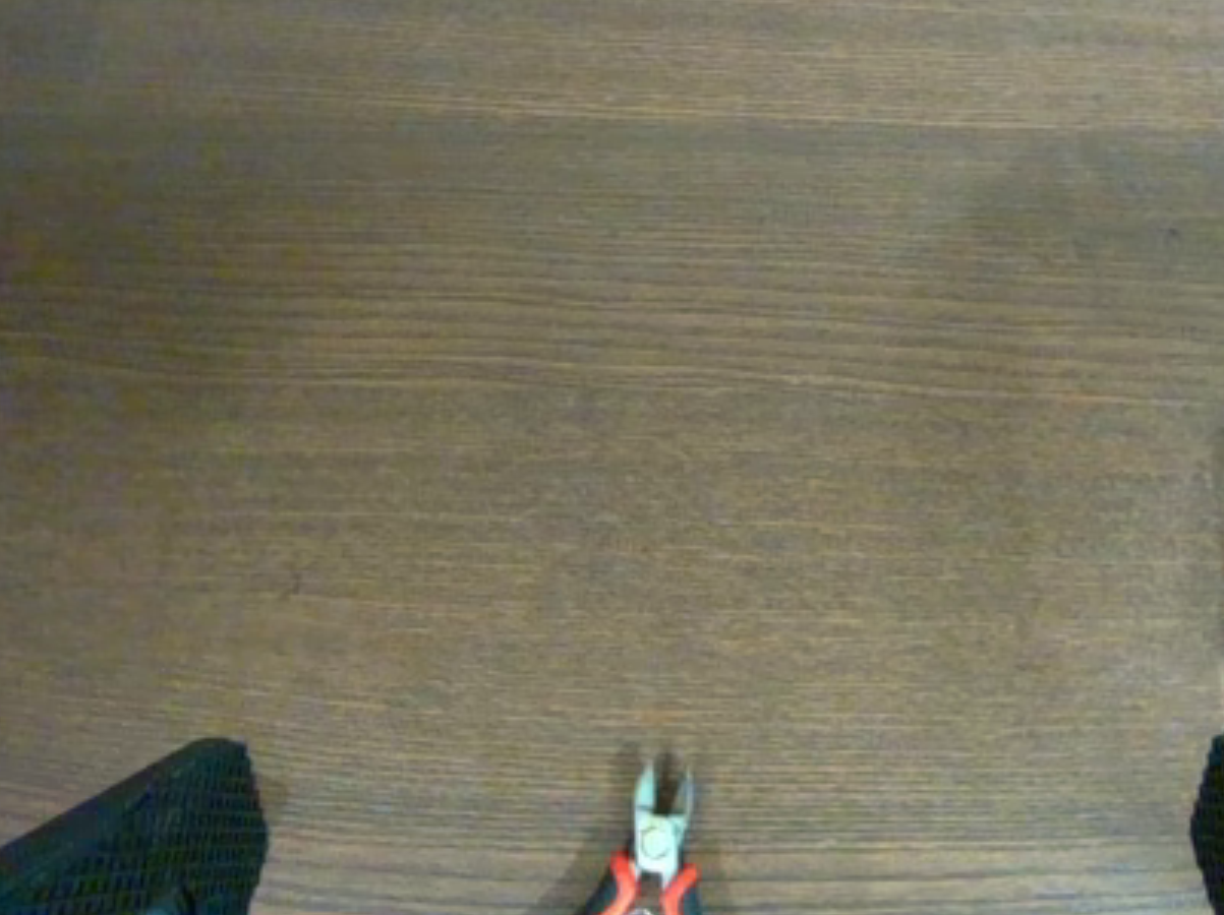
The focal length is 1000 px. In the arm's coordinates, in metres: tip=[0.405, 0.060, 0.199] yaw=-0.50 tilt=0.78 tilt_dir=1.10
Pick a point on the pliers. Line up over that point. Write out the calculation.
Pliers: pixel (642, 861)
Spot straight below the gripper: (748, 775)
Offset right in the image ~ -0.030 m
Offset up in the image ~ -0.023 m
Image right, in the arm's axes = (cos(yaw), sin(yaw)) = (cos(-0.50), sin(-0.50)) = (0.878, -0.479)
Image up, in the arm's axes = (-sin(yaw), cos(yaw)) = (0.479, 0.878)
Move = offset right * image right + offset up * image up = -0.030 * (0.878, -0.479) + (-0.023) * (0.479, 0.878) = (-0.037, -0.006) m
Goal = tip + move = (0.405, 0.060) + (-0.037, -0.006) = (0.368, 0.054) m
Distance to move = sqrt((-0.037)**2 + (-0.006)**2) = 0.037 m
Lined up to begin with (within 0.02 m)? 0.037 >= 0.02, so no
